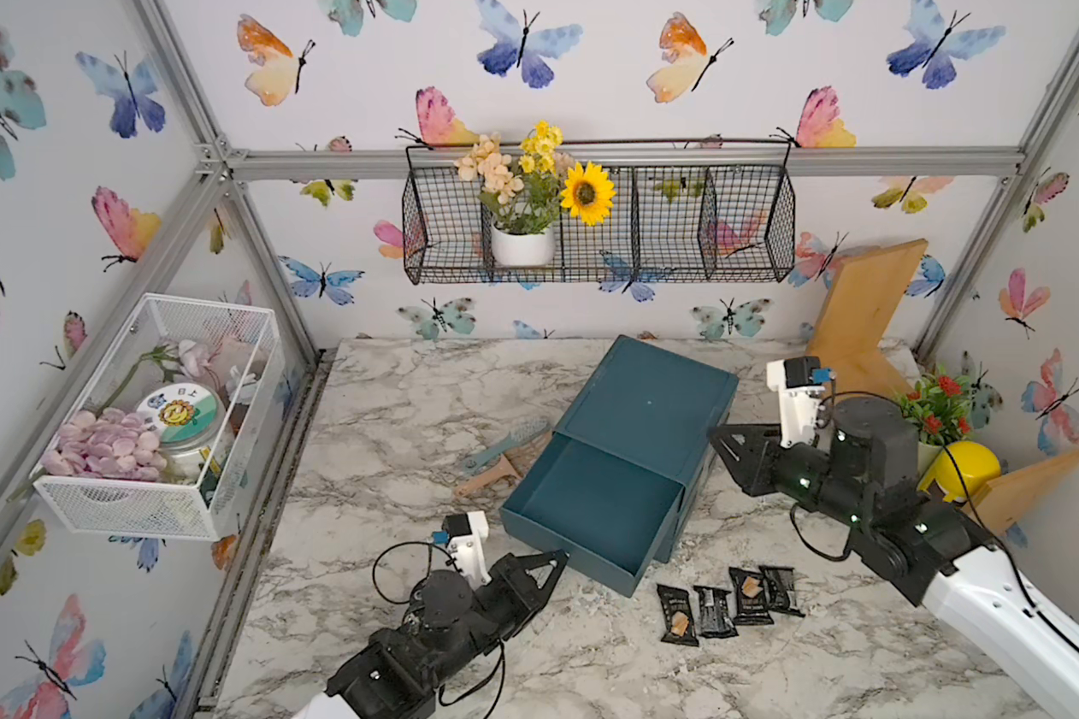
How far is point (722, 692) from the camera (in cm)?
84.6
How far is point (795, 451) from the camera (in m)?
0.649
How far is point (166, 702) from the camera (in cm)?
86.1
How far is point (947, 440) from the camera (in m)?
0.875
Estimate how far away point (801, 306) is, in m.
1.162
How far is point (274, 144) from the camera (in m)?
0.946
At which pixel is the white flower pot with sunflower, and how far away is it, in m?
(535, 181), 0.875 m
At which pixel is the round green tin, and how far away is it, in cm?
(187, 415), 66.5 cm
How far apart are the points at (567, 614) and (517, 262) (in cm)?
51.7
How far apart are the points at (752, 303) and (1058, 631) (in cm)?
81.1
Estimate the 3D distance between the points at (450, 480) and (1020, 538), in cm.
90.5
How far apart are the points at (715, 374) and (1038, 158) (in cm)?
57.0
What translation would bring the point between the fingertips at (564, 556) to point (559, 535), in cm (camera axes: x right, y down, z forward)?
-0.5, -3.1, -2.7
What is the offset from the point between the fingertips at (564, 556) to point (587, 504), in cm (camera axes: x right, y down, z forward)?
2.8, -5.7, 4.1
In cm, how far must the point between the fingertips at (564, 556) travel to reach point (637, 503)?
11.2
